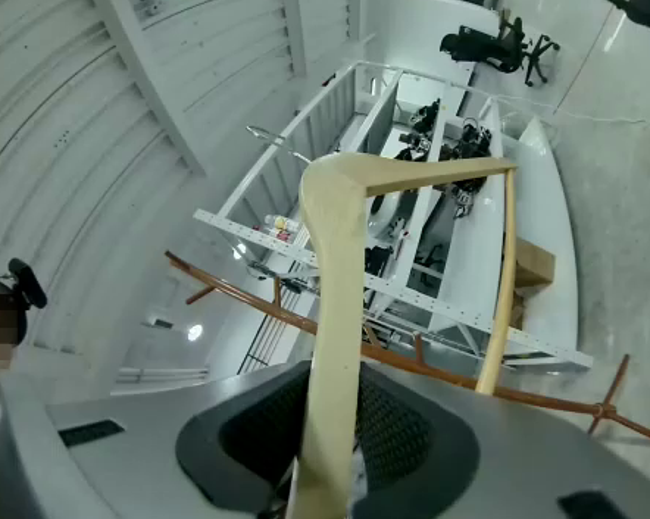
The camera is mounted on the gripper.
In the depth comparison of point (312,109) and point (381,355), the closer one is point (381,355).
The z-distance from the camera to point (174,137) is 1.392 meters.
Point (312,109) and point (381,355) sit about 1.469 meters from each other.
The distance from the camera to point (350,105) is 1.933 meters.
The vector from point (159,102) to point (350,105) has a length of 1.684 meters.
